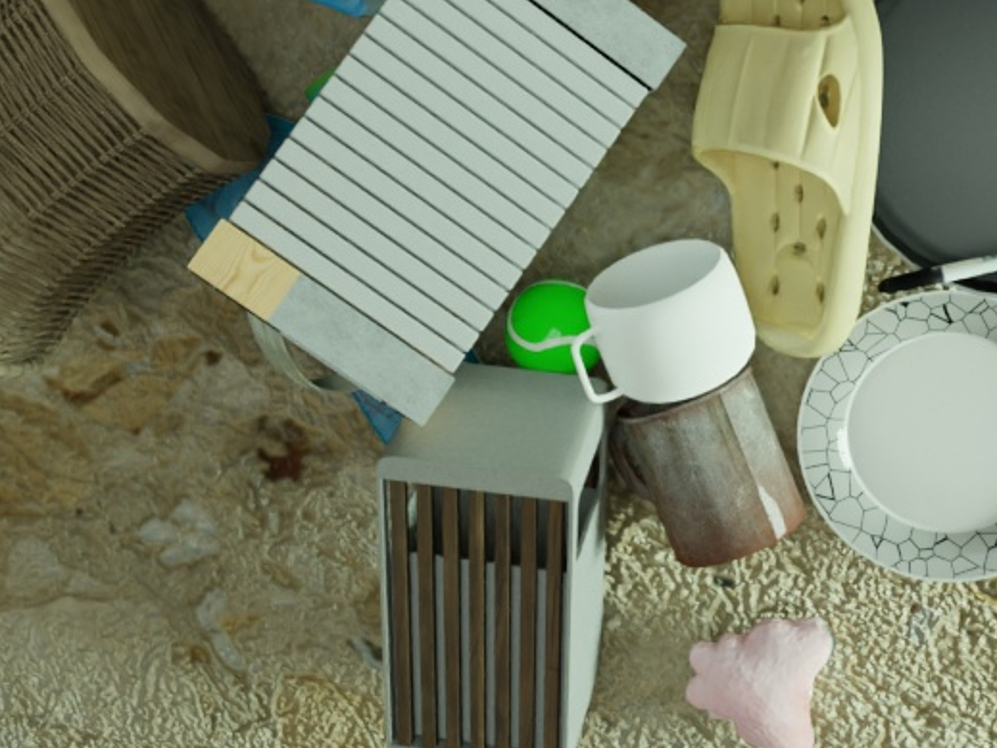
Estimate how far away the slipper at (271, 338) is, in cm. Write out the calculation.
Edge pixels: (268, 117), (387, 443)
Actual size parallel to the image plane ≈ 22.2 cm
Size in the image = √((387 − 268)² + (443 − 117)²) = 347 px
Focal length ≈ 1760 px
Depth = focal length × actual size / size in the image = 1760 × 22.2 / 347 = 112.6 cm
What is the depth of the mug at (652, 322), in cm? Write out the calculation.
Edge pixels: (573, 341), (756, 341)
Actual size parallel to the image plane ≈ 11.0 cm
Size in the image = 756 − 573 = 183 px
Depth = focal length × actual size / size in the image = 1760 × 11.0 / 183 = 105.8 cm
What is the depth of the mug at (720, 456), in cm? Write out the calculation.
Edge pixels: (631, 400), (699, 568)
Actual size parallel to the image plane ≈ 11.4 cm
Size in the image = √((699 − 631)² + (568 − 400)²) = 181 px
Depth = focal length × actual size / size in the image = 1760 × 11.4 / 181 = 110.9 cm
